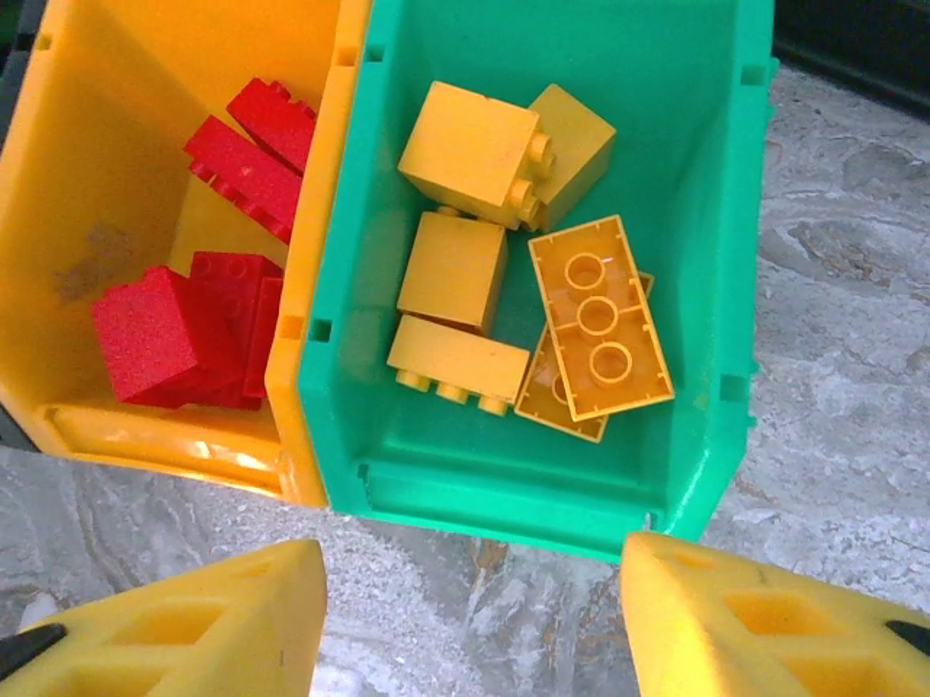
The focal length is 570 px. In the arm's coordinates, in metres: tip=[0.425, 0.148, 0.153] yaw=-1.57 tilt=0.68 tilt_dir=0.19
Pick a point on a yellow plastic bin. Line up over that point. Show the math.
Yellow plastic bin: at (87, 145)
Going straight down, the gripper lands at: (517, 521)
Gap right in the image ≈ -0.154 m
Gap up in the image ≈ 0.138 m
Image right, in the arm's axes = (cos(yaw), sin(yaw)) = (cos(-1.57), sin(-1.57)) = (0.001, -1.000)
Image up, in the arm's axes = (-sin(yaw), cos(yaw)) = (1.000, 0.001)
Move = gap right × image right + gap up × image up = -0.154 × (0.001, -1.000) + 0.138 × (1.000, 0.001) = (0.138, 0.154) m
Target = tip + move = (0.425, 0.148) + (0.138, 0.154) = (0.563, 0.302) m
Length of the move = √(0.138² + 0.154²) = 0.207 m
Lined up before moving (within 0.02 m)? 0.207 ≥ 0.02, so no
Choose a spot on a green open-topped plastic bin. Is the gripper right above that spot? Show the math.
Green open-topped plastic bin: at (712, 291)
Going straight down, the gripper lands at: (517, 521)
Gap right in the image ≈ 0.058 m
Gap up in the image ≈ 0.061 m
Image right, in the arm's axes = (cos(yaw), sin(yaw)) = (cos(-1.57), sin(-1.57)) = (0.001, -1.000)
Image up, in the arm's axes = (-sin(yaw), cos(yaw)) = (1.000, 0.001)
Move = gap right × image right + gap up × image up = 0.058 × (0.001, -1.000) + 0.061 × (1.000, 0.001) = (0.061, -0.058) m
Target = tip + move = (0.425, 0.148) + (0.061, -0.058) = (0.486, 0.090) m
Length of the move = √(0.061² + (-0.058)²) = 0.084 m
Lined up (within 0.02 m)? 0.084 ≥ 0.02, so no
